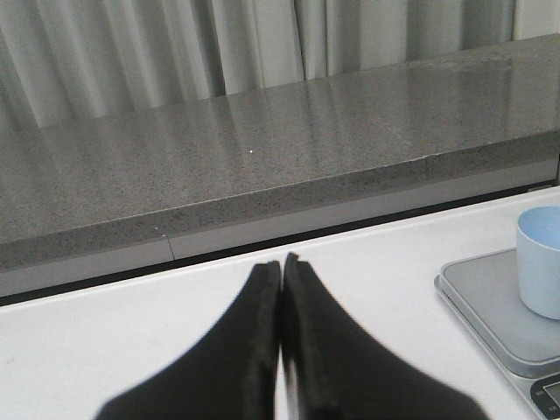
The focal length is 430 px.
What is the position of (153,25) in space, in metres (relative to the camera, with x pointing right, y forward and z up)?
(-0.313, 1.064, 0.406)

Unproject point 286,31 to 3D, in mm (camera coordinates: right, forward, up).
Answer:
(15, 1088, 401)

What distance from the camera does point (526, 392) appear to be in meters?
0.35

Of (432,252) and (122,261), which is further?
(122,261)

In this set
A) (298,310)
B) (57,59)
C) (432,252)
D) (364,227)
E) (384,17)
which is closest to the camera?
(298,310)

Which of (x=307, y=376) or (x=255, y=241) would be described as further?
(x=255, y=241)

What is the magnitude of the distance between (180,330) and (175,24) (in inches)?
32.28

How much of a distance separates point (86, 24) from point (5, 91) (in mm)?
269

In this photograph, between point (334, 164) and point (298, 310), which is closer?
point (298, 310)

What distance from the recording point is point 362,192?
602mm

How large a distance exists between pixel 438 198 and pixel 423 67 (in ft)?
1.80

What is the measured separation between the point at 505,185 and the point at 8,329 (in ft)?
2.35

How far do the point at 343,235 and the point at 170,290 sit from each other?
252 mm

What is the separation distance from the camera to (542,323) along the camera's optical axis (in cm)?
38.2

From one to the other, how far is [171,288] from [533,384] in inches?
16.41

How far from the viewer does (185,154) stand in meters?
0.76

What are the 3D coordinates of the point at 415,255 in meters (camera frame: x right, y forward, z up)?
(0.174, 0.558, -0.085)

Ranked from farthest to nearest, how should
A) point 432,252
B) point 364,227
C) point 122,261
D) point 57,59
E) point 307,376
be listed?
1. point 57,59
2. point 364,227
3. point 122,261
4. point 432,252
5. point 307,376

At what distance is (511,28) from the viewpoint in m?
1.19

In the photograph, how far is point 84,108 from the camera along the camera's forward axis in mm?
1116

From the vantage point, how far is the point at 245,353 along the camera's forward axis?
73mm

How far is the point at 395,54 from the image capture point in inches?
46.33

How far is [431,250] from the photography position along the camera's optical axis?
0.56 meters
